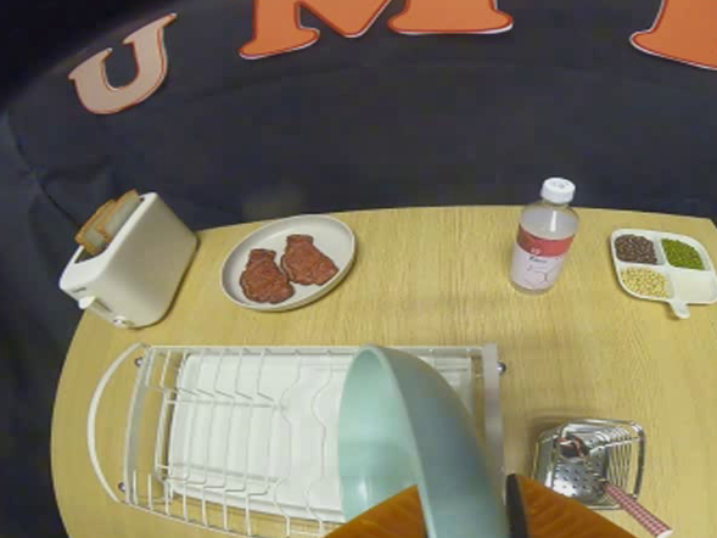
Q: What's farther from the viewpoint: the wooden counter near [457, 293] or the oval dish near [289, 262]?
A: The oval dish.
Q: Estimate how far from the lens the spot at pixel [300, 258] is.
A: Approximately 561 mm.
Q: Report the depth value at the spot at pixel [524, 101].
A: Approximately 460 mm.
